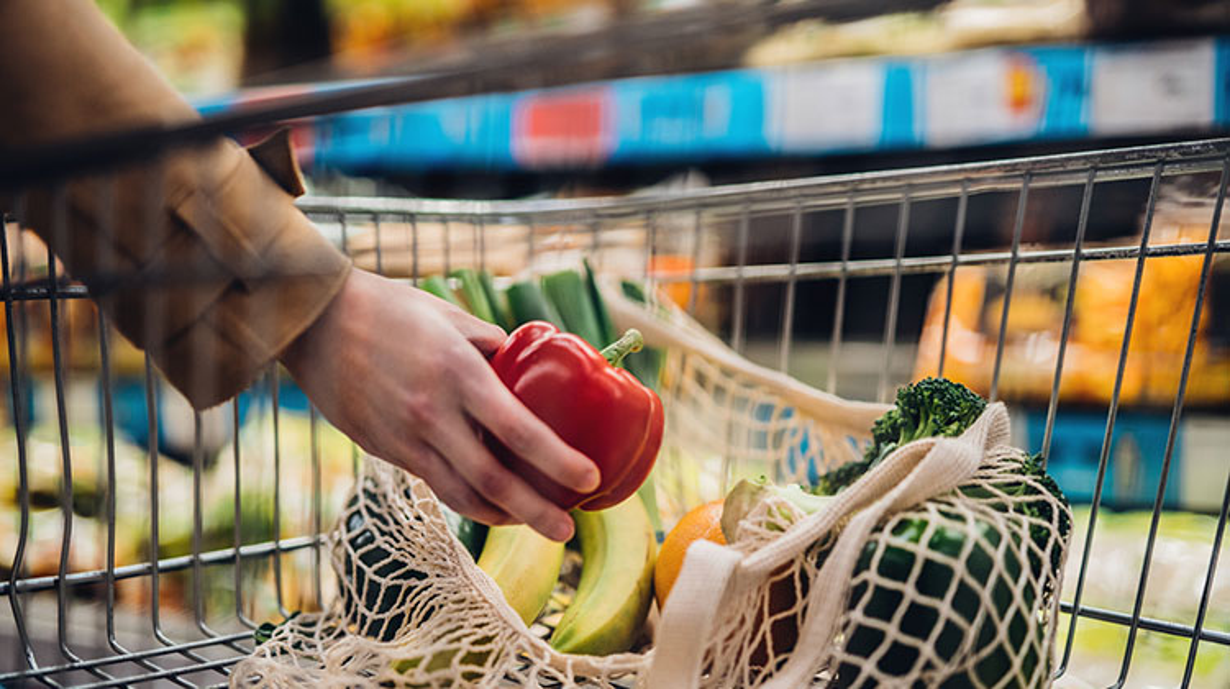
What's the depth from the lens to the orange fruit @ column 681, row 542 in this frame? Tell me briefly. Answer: Somewhere near 63.5 centimeters.
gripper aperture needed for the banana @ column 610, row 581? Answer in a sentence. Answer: It measures about 3.9 centimeters.
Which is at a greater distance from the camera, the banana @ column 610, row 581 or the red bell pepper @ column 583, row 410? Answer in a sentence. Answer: The banana is further.
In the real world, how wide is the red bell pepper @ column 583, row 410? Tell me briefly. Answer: Approximately 8.3 centimeters.
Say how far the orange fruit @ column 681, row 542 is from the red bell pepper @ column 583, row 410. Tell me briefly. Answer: Just about 10.9 centimeters.
